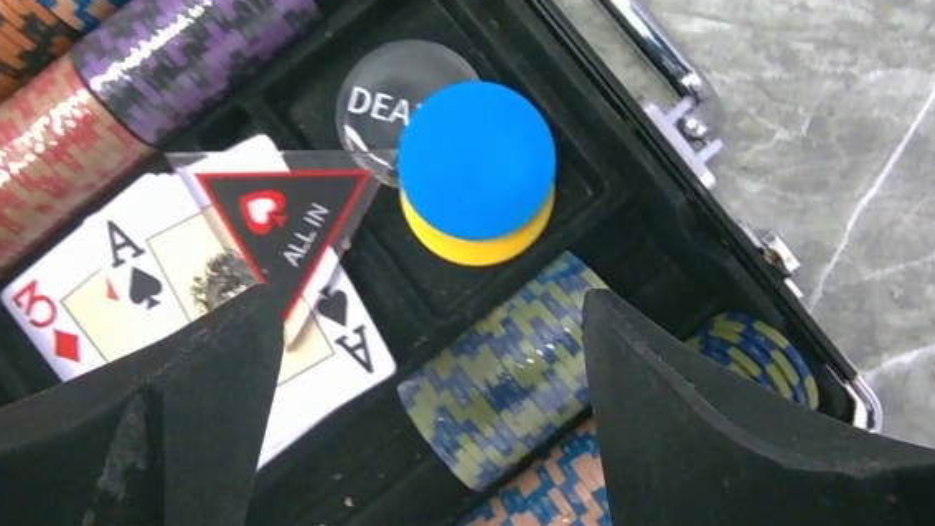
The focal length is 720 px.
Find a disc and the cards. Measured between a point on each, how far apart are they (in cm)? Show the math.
Disc: pixel (475, 155), depth: about 22.4 cm
Cards: pixel (134, 282), depth: about 21.7 cm
Difference in the image plane: about 11.1 cm
Depth difference = 22.4 - 21.7 = 0.7 cm
Straight-line distance = sqrt(difference in the image plane^2 + depth difference^2) = sqrt(11.1^2 + 0.7^2) = 11.1 cm
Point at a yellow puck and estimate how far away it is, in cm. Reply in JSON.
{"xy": [477, 249], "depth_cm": 23.1}
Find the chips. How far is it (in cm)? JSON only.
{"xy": [190, 27], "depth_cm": 20.7}
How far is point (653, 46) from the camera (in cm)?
24.2
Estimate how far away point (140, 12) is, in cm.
20.9
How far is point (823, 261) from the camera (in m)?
0.245
